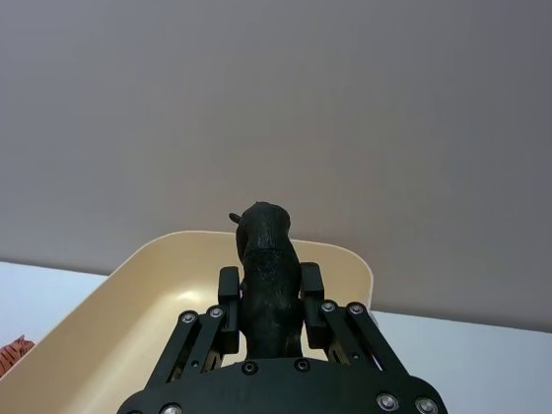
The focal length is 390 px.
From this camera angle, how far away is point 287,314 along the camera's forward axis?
0.151 m

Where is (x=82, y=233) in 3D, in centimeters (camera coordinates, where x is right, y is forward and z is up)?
(-24.7, 48.6, -3.3)

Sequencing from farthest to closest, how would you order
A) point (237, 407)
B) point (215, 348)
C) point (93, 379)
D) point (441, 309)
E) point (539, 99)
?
point (441, 309)
point (93, 379)
point (539, 99)
point (215, 348)
point (237, 407)

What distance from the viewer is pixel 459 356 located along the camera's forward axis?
1.169ft

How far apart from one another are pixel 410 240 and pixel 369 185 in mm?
68

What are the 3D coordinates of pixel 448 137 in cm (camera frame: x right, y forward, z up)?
(13.9, 31.5, 5.6)

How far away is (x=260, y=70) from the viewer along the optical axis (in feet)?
1.065

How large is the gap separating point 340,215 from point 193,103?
17.5 centimetres

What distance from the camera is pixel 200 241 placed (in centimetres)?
42.3

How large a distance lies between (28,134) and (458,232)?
1.524 ft

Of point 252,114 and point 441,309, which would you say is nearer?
point 252,114

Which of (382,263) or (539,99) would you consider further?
(382,263)

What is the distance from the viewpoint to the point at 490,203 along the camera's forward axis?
33.3cm

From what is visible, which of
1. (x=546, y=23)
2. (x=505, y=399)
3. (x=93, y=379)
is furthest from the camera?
(x=93, y=379)

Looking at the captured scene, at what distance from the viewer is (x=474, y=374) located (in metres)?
0.341

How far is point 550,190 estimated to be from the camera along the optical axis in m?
0.315

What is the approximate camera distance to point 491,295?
1.228ft

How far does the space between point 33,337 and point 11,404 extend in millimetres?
160

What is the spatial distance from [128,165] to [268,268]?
0.996 ft

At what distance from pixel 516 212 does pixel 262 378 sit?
304mm

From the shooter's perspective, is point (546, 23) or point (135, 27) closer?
point (546, 23)

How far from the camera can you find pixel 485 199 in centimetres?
33.2

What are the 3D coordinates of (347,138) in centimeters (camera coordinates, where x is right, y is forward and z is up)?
(6.2, 33.6, 5.9)
